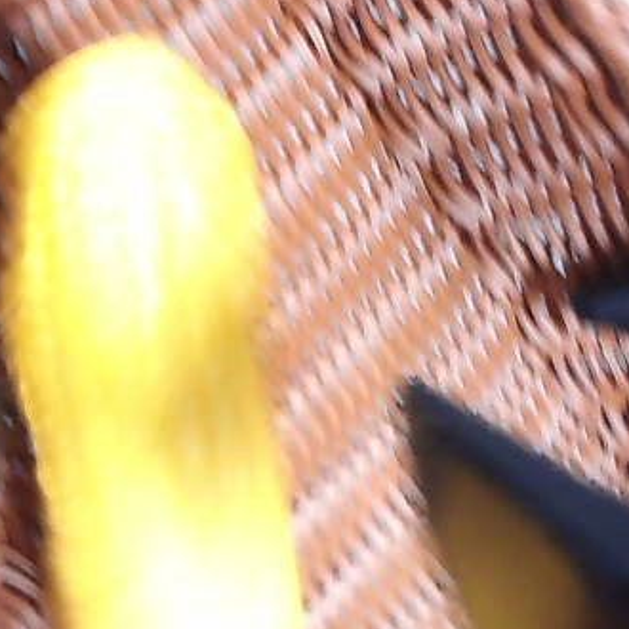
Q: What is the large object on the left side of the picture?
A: A blurry, yellow, rounded elongated object
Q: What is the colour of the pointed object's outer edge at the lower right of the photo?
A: Dark navy or black
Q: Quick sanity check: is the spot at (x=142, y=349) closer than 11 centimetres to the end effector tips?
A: Yep
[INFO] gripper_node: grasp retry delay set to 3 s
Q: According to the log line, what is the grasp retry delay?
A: 3 s
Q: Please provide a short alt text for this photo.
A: A blurred close-up from a wrist or gripper camera shows objects in front of a brown, woven-looking surface.
